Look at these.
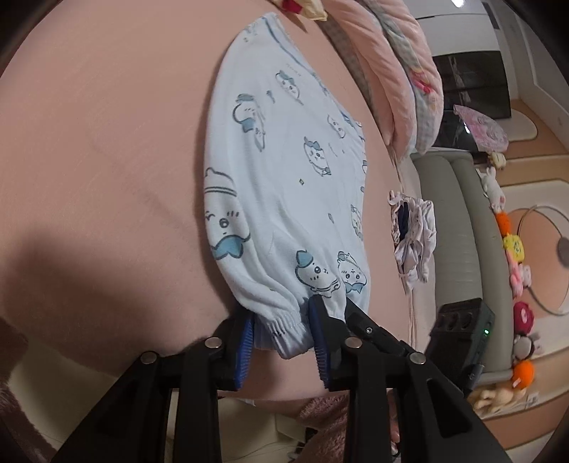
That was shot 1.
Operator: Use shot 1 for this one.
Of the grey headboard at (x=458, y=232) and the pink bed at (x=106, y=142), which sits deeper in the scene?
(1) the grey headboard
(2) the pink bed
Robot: 1
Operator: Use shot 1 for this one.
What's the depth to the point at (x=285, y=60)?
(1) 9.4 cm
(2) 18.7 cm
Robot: 2
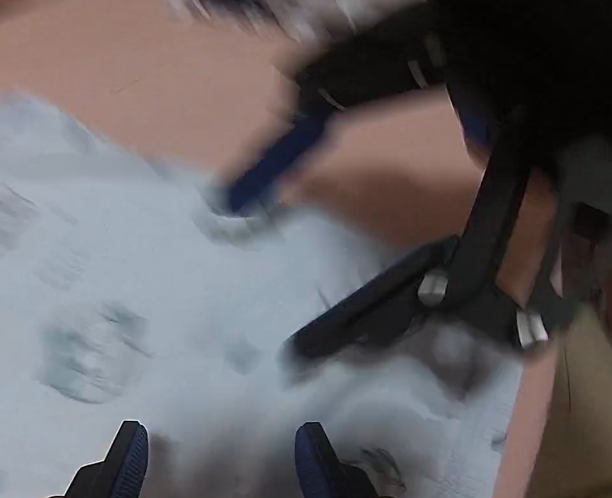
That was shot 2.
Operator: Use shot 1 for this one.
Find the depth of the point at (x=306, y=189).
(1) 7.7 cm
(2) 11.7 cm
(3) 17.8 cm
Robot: 3
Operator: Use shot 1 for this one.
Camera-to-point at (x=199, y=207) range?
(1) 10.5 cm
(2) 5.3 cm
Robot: 1
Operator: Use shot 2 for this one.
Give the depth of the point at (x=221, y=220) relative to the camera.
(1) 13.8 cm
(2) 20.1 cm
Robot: 2
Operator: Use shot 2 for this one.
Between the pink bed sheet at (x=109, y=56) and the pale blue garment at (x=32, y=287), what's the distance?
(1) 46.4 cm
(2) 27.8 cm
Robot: 2
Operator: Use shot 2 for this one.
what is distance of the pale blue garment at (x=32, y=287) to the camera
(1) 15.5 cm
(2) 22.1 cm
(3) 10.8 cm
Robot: 1
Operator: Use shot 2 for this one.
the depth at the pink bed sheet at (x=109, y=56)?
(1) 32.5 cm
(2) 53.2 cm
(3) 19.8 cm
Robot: 1
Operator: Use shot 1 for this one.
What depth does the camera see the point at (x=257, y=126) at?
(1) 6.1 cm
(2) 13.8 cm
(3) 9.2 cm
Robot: 2
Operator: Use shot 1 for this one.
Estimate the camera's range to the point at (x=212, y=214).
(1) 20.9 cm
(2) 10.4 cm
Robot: 2
